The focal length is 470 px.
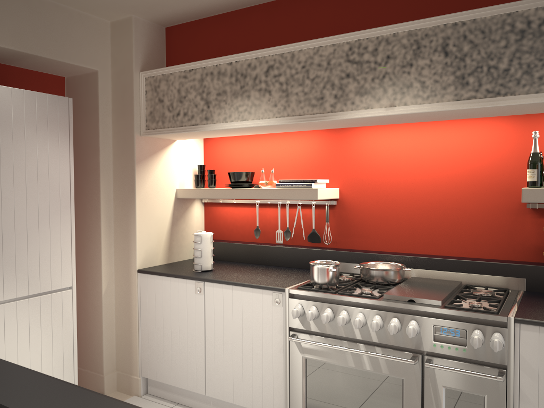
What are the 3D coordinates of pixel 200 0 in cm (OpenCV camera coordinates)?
(-52, -144, 338)

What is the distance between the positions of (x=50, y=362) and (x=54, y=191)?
111 cm

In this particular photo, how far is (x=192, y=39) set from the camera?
381 cm

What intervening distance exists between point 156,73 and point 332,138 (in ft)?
4.77

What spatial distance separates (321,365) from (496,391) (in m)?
0.99

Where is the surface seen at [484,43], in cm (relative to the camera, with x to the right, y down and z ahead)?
(109, -81, 242)

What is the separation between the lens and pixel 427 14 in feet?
9.30

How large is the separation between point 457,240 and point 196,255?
1899 mm

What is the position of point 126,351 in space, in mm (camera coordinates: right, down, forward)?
(-1185, 1225, 3829)

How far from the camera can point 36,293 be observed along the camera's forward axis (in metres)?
2.99

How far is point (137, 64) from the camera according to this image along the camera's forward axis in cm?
372

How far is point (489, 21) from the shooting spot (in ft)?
7.90

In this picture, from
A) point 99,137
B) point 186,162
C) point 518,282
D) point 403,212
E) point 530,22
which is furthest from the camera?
point 186,162

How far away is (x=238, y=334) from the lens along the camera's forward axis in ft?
10.6

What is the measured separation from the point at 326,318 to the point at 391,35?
1.68m

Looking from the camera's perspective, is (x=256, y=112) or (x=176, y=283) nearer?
(x=256, y=112)

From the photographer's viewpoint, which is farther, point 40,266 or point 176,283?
point 176,283

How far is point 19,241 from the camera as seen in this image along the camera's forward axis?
9.49ft

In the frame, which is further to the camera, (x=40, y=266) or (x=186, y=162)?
(x=186, y=162)

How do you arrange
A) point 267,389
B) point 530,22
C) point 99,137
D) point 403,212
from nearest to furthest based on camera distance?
1. point 530,22
2. point 267,389
3. point 403,212
4. point 99,137

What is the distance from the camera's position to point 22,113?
2897mm

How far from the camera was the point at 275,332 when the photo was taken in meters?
3.07

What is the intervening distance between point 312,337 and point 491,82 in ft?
5.80
